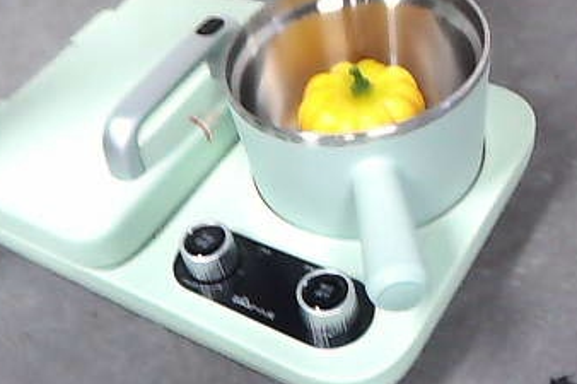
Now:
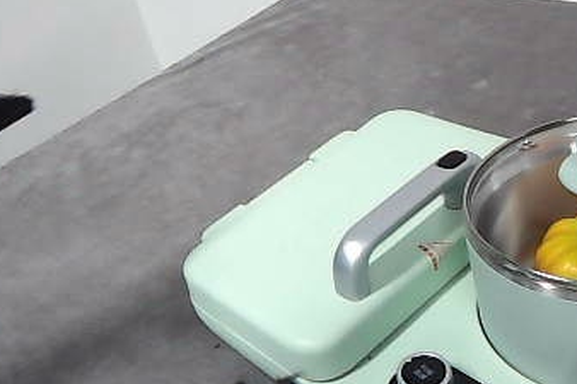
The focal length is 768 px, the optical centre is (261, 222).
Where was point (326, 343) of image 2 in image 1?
[109, 229]
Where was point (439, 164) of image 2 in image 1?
[198, 32]
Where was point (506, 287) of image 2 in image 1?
[273, 146]
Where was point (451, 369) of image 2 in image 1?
[231, 233]
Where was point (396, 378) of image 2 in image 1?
[180, 251]
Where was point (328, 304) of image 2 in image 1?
[104, 188]
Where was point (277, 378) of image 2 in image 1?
[64, 273]
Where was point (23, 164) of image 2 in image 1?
out of view
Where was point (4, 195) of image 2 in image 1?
out of view
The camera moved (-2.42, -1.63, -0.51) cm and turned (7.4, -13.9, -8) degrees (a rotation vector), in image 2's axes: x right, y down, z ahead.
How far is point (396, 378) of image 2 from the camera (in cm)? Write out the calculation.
Match in image 1: (180, 251)
Lens distortion: small
Without the rotation = (180, 251) rotated by (-7.4, 13.9, 8) degrees = (357, 353)
Parallax in x = 357 - 396 = -39 px
Pixels from centre = 357 - 261 = 96 px
Depth = (focal length * move right - pixels from centre * move ahead) / parallax = (768 * (-2.42) - 96 * (-0.51)) / (-39) = (-1858.56 - (-48.96)) / (-39) = -1809.6 / (-39) = 46.4 cm
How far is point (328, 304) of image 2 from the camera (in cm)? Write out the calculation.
Match in image 1: (104, 188)
Lens distortion: small
Without the rotation = (104, 188) rotated by (-7.4, 13.9, 8) degrees = (291, 279)
Parallax in x = 291 - 328 = -37 px
Pixels from centre = 291 - 261 = 30 px
Depth = (focal length * move right - pixels from centre * move ahead) / parallax = (768 * (-2.42) - 30 * (-0.51)) / (-37) = (-1858.56 - (-15.3)) / (-37) = -1843.26 / (-37) = 49.8 cm
